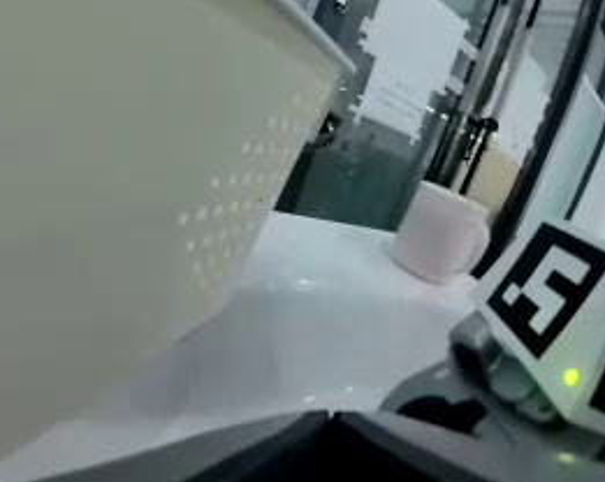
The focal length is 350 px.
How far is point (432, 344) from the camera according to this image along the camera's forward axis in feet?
0.955

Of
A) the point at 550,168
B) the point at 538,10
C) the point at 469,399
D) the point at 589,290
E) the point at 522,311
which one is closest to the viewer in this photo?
the point at 589,290

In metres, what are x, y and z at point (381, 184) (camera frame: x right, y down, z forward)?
(0.335, -0.243, 1.451)

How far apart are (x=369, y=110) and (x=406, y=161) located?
0.322 m

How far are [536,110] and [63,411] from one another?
234.6cm

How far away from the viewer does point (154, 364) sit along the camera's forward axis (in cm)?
21.5

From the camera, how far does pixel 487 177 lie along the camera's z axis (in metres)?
1.764

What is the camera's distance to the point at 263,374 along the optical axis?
0.814 ft

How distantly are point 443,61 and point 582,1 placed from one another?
4.574 feet

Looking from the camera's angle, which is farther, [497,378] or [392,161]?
[392,161]

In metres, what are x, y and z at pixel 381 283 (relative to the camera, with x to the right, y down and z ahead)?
(0.075, 0.041, 0.325)

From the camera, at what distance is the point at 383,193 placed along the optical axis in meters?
1.483

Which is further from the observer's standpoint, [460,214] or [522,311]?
[460,214]

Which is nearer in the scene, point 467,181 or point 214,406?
point 214,406

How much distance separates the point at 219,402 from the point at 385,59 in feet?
4.204

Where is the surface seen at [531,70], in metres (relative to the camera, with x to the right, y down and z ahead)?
(1.242, -0.940, 1.571)

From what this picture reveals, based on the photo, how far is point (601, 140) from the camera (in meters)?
2.306

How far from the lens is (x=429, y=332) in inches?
11.75

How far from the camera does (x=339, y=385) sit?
0.264m

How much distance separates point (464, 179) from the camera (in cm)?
159.2

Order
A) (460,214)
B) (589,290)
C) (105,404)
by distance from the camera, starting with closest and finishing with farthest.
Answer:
(589,290)
(105,404)
(460,214)

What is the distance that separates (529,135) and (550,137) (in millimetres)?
196

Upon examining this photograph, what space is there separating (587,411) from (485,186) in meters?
1.956
